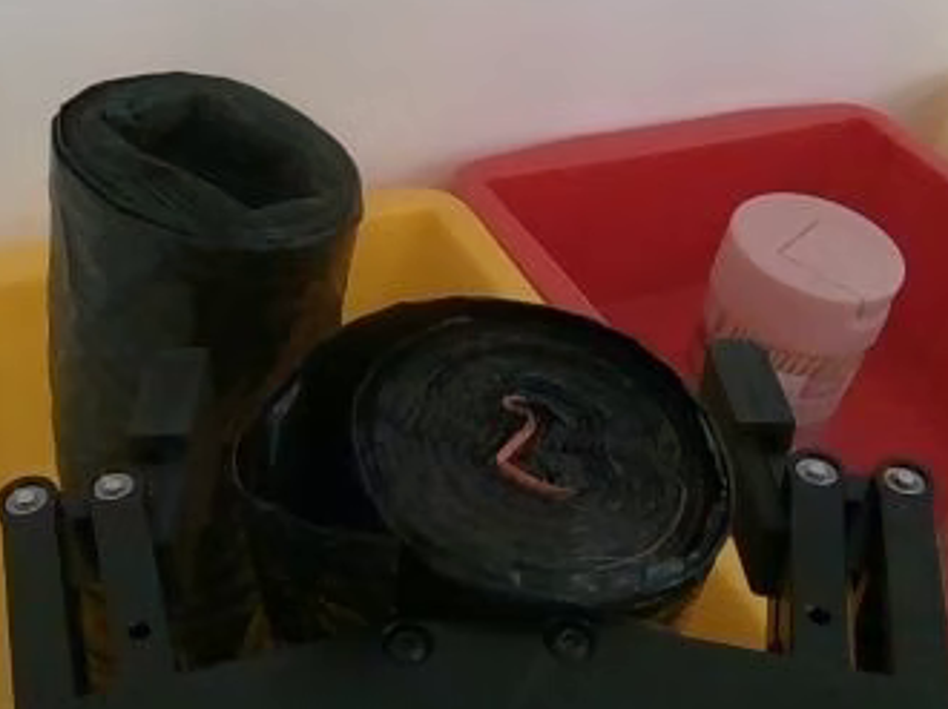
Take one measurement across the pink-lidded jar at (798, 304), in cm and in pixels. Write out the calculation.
Real size ≈ 5.0 cm
Edge pixels: (715, 263), (872, 341)
Apparent size = √((872 - 715)² + (341 - 263)²) = 175 px
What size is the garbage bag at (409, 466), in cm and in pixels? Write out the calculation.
Real size ≈ 6.4 cm
Edge pixels: (237, 478), (715, 447)
Apparent size = √((715 - 237)² + (478 - 447)²) = 479 px
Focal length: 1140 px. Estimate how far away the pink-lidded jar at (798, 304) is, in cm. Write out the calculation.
Distance = focal length × real size / apparent size = 1140 × 5.0 / 175 = 32.6 cm
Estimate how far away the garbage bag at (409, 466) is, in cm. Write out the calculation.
Distance = focal length × real size / apparent size = 1140 × 6.4 / 479 = 15.2 cm
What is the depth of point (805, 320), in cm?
32.6
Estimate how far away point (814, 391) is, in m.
0.343
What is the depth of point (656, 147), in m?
0.398
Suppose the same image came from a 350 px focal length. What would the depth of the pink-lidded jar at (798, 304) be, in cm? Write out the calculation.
Distance = focal length × real size / apparent size = 350 × 5.0 / 175 = 10.0 cm
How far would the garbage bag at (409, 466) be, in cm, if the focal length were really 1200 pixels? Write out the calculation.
Distance = focal length × real size / apparent size = 1200 × 6.4 / 479 = 16.0 cm
